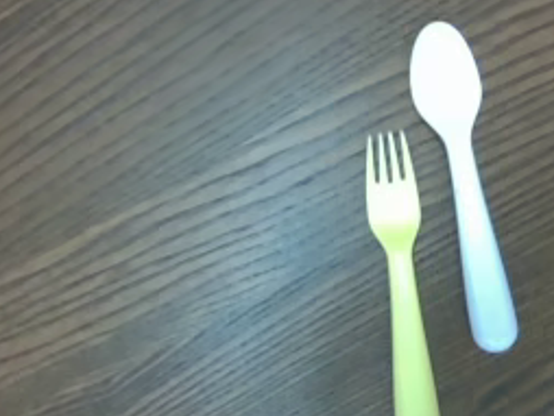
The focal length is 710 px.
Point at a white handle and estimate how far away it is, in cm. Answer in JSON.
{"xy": [485, 275], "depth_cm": 34.1}
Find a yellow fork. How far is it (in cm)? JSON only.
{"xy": [393, 197], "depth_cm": 34.9}
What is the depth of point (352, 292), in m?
0.356
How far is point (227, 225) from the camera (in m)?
0.361
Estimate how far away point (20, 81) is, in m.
0.369
